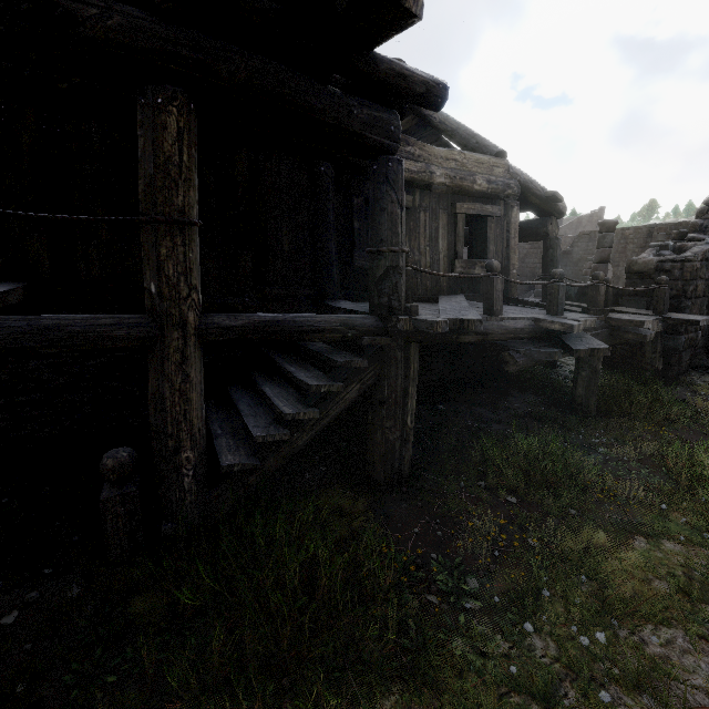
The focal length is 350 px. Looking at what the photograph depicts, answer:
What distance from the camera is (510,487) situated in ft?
14.6

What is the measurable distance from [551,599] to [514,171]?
8194mm

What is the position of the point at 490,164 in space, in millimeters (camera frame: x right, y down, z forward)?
(2901, -4061, 7578)

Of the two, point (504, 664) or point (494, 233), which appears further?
point (494, 233)

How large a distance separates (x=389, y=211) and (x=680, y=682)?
4391 mm

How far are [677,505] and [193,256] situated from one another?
5846mm

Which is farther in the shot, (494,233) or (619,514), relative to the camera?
(494,233)

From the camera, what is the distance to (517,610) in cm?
278

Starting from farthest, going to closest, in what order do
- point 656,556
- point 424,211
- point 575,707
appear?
point 424,211, point 656,556, point 575,707

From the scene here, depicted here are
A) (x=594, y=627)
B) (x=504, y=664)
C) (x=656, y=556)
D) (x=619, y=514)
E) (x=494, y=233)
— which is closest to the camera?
(x=504, y=664)

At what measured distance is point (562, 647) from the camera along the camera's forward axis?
2.49 metres

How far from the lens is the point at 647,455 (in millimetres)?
5320

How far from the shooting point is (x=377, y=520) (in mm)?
3898

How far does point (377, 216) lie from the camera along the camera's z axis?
158 inches

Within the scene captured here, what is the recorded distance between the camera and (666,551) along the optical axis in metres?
3.37

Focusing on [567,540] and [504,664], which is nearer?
[504,664]

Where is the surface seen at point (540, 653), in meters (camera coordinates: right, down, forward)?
(1.29, 2.07, 2.46)

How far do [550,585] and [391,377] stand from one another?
239 cm

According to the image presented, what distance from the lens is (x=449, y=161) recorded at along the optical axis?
7039 millimetres

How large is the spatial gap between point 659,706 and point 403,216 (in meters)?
4.36

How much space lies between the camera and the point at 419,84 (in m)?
3.77

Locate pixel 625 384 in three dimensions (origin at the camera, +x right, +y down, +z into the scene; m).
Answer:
(5.56, 0.63, 7.28)

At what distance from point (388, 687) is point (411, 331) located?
10.3 feet
